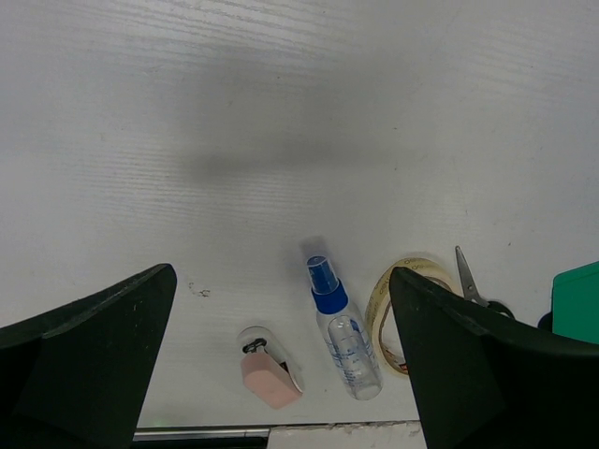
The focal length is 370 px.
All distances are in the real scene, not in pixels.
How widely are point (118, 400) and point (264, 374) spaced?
6.03 inches

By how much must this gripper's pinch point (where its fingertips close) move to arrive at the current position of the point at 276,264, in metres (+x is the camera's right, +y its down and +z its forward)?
(-0.008, 0.007, 0.108)

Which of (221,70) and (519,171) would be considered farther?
(519,171)

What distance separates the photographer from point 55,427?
7.8 cm

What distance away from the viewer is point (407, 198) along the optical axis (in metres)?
0.252

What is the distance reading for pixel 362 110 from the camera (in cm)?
22.3

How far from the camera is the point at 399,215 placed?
256mm

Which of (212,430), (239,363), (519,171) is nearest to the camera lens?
(519,171)

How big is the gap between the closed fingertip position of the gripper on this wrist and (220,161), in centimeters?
10.2

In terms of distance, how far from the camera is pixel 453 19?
20.8cm

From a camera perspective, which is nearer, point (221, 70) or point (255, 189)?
point (221, 70)

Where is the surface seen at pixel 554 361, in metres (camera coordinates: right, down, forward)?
(0.039, 0.020, 0.055)

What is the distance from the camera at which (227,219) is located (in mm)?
238

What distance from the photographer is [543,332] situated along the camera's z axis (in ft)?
0.267

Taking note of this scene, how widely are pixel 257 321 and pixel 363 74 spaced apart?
0.184m

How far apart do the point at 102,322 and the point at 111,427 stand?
3.1 cm

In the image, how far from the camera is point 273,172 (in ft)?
0.756

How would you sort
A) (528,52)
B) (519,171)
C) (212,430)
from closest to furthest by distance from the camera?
(528,52) → (519,171) → (212,430)

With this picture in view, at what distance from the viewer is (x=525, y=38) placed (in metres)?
0.219

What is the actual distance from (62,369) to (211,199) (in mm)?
160

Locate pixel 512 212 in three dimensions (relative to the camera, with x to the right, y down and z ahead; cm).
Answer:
(16.1, -1.3, 26.9)

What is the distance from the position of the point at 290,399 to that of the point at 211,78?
8.88 inches

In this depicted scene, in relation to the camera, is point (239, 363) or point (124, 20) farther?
point (239, 363)

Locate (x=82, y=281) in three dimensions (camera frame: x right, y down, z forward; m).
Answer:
(-0.141, 0.034, 0.241)

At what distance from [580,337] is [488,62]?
0.896ft

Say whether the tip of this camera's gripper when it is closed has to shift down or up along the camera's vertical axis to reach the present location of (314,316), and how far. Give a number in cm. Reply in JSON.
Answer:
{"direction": "down", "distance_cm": 4.9}

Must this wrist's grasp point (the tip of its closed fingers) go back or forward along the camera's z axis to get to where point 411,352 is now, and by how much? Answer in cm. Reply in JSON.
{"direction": "back", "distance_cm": 2.5}
